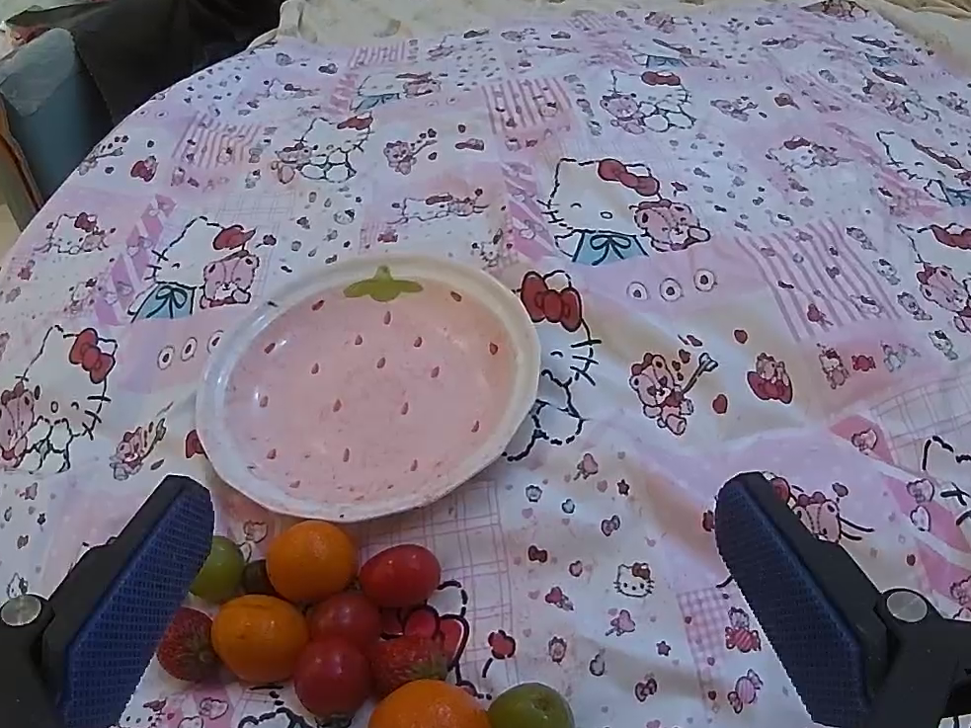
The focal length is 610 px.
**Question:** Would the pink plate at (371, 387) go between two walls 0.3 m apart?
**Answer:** Yes.

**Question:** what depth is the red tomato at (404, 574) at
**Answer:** 24.8 cm.

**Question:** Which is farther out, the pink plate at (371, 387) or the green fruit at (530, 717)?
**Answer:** The pink plate.

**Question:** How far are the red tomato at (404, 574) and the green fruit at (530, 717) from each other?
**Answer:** 8.9 cm.

